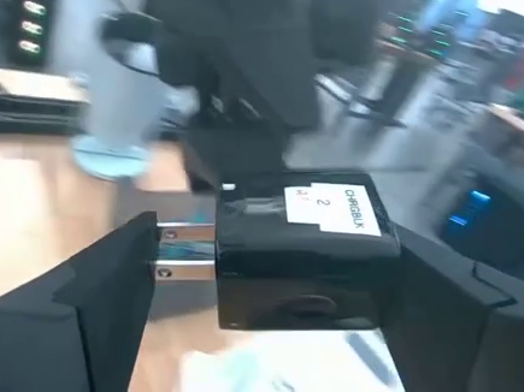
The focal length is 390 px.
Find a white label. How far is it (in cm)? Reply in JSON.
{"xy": [343, 205], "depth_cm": 9.0}
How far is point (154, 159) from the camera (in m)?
0.626
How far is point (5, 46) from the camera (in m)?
2.693
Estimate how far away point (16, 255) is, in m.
0.392
